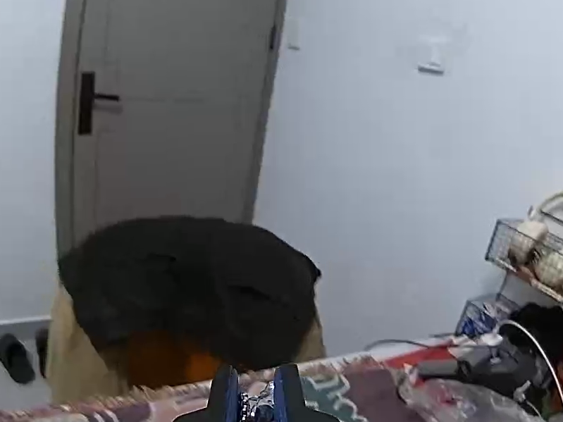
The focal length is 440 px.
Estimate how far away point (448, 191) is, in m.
1.061
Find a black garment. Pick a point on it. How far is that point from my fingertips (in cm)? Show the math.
Where the fingertips would meet: pixel (251, 378), depth ≈ 13.1 cm
Black garment: pixel (223, 285), depth ≈ 78.9 cm
Forward = object depth − fingertip depth = 78.9 − 13.1 = 65.8 cm
Right of the fingertips ≈ -5.4 cm
Down from the fingertips ≈ 0.2 cm
Distance = √(forward² + right² + down²) = √(65.8² + (-5.4)² + 0.2²) = 66.0 cm
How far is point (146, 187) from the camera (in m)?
1.724
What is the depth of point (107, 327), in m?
0.676
